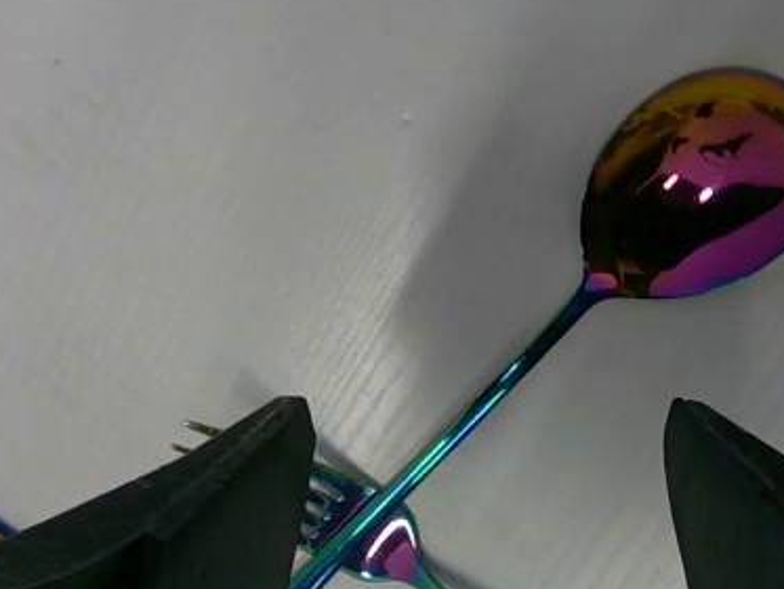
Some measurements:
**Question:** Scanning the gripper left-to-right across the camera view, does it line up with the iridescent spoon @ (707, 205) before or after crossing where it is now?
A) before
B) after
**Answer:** B)

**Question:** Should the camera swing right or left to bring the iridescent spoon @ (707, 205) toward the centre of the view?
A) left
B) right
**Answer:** B)

